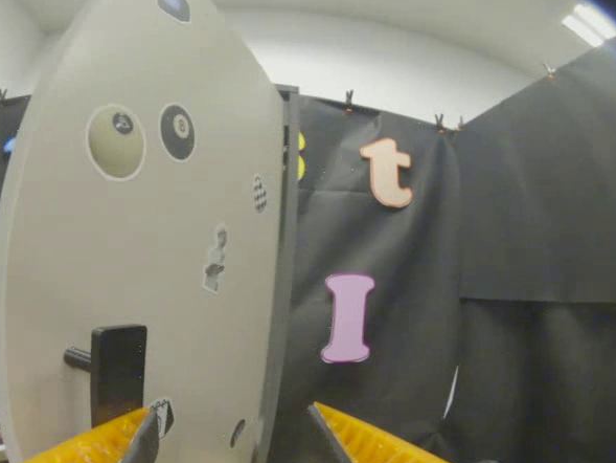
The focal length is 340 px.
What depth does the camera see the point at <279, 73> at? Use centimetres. Approx. 140.4 centimetres
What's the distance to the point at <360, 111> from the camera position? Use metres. Approx. 1.244 metres
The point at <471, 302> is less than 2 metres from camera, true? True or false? True
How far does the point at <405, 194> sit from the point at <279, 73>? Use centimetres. Approx. 81.4 centimetres
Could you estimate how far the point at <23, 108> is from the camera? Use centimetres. Approx. 87.5 centimetres
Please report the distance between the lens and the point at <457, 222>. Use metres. Approx. 1.214 metres
